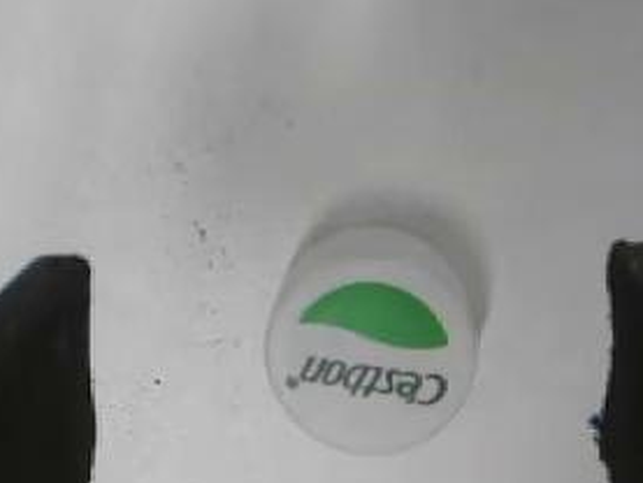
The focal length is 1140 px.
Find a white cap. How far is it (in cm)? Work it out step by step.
Pixel: (372, 335)
Edges: (372, 228), (372, 451)
Apparent size = 451 - 228 = 223 px
Actual size: about 3.2 cm
Depth = focal length * actual size / apparent size = 1140 * 3.2 / 223 = 16.4 cm
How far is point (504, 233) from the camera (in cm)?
17.3
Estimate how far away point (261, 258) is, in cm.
17.7
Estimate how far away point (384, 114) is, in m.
0.17
